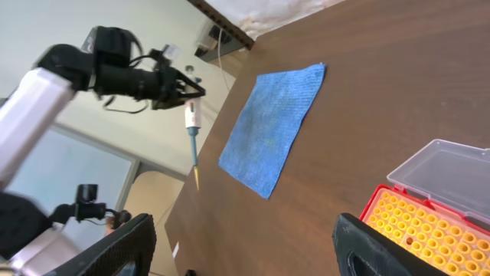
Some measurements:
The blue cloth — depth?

0.614 meters

